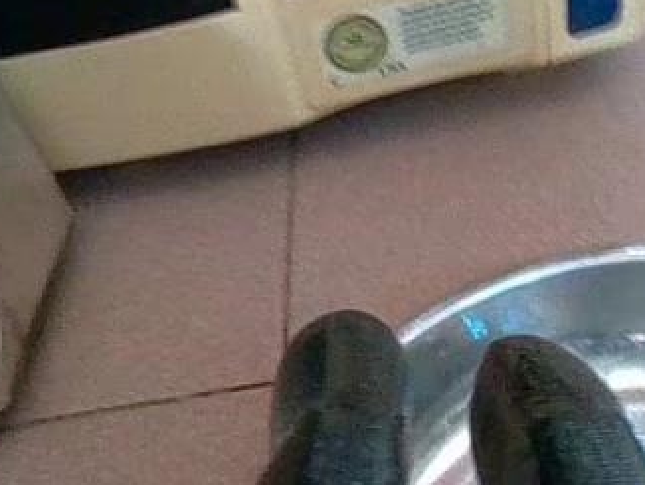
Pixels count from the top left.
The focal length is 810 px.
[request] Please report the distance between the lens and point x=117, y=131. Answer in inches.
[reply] ~11.1 in
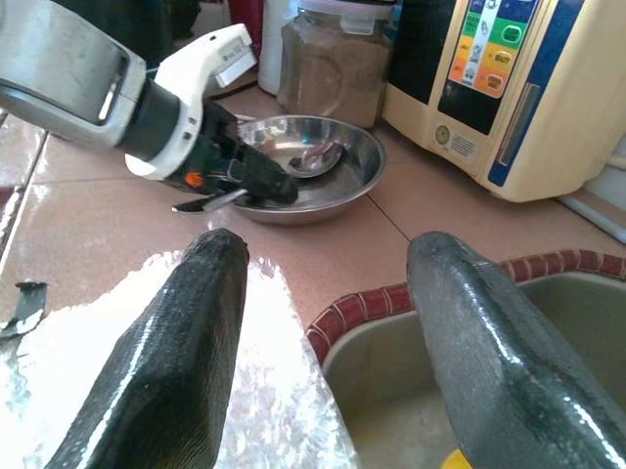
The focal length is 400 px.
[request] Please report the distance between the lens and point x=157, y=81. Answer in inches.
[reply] ~10.3 in
